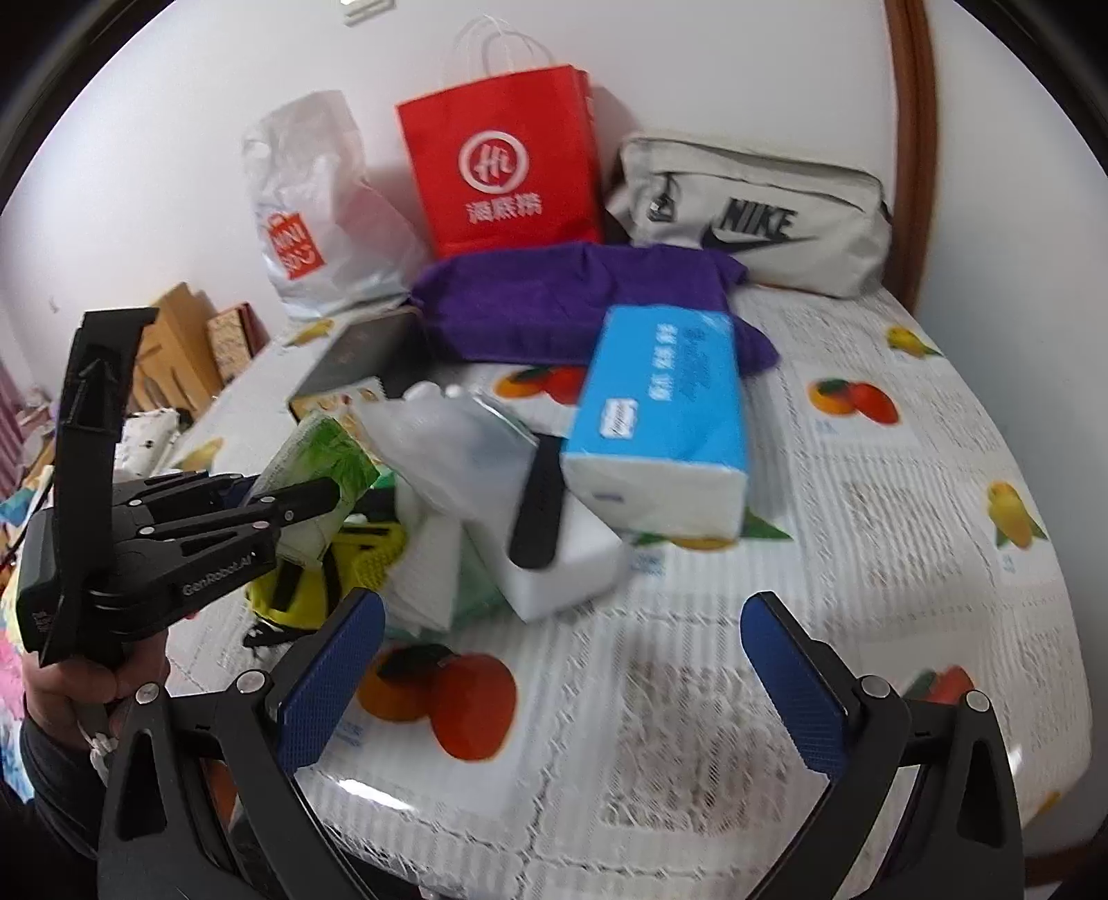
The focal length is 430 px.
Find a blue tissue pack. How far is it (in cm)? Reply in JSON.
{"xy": [656, 448], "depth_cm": 19.0}
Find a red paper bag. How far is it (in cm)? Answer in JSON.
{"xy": [505, 163], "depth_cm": 41.9}
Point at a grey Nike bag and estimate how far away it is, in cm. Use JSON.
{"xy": [802, 223], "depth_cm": 36.8}
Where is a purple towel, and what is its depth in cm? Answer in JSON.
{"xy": [537, 307], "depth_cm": 41.4}
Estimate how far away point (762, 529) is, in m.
0.21
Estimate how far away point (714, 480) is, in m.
0.18
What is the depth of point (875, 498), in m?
0.21
